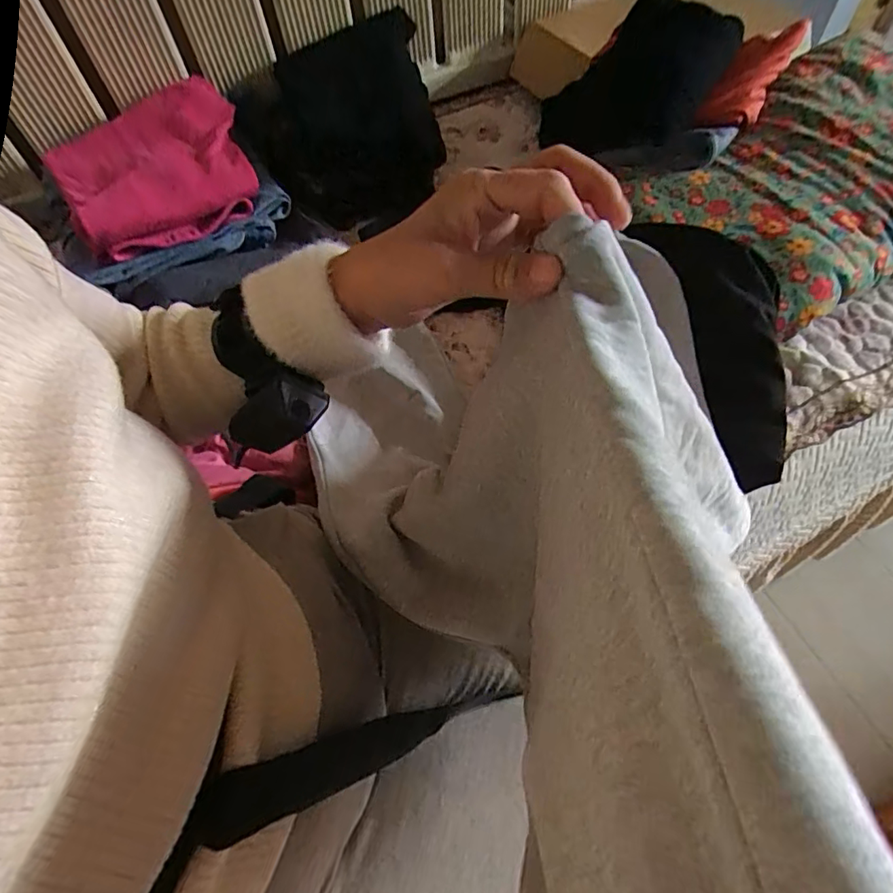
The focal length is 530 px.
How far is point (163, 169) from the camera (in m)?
0.638
